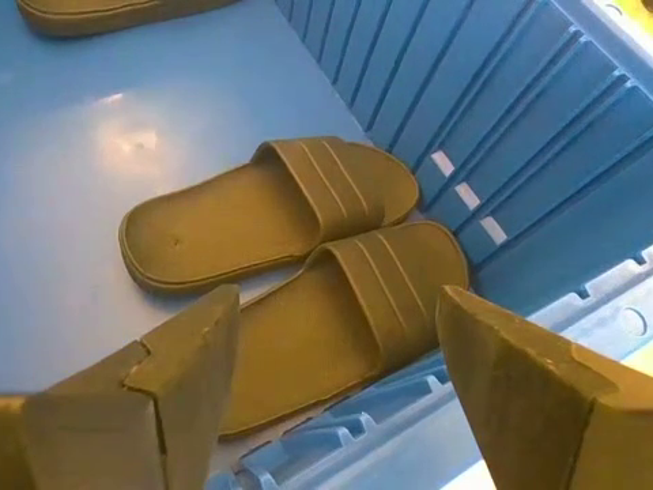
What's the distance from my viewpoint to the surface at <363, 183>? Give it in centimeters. It's 32.8 centimeters away.
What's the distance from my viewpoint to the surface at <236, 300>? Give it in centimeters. It's 10.3 centimeters away.
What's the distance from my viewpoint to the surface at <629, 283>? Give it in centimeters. It's 16.3 centimeters away.
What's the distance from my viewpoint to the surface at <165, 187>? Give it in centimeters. It's 35.6 centimeters away.
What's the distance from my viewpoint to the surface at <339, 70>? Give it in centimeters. It's 41.0 centimeters away.
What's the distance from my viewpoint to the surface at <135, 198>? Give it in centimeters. It's 34.6 centimeters away.
